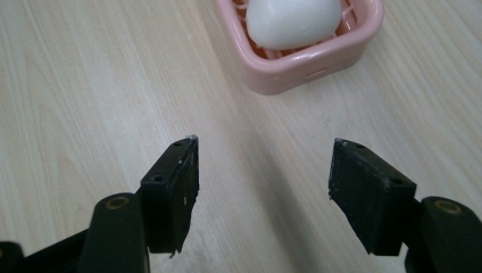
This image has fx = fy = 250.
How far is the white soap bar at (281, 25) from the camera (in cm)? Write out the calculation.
Actual size ≈ 4.7 cm
Endpoints: (247, 25), (337, 25)
Apparent size = 337 − 247 = 90 px
Depth = focal length × actual size ÷ apparent size = 250 × 4.7 ÷ 90 = 13.1 cm
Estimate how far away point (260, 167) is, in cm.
15.9
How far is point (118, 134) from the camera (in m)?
0.17
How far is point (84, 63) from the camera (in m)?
0.18
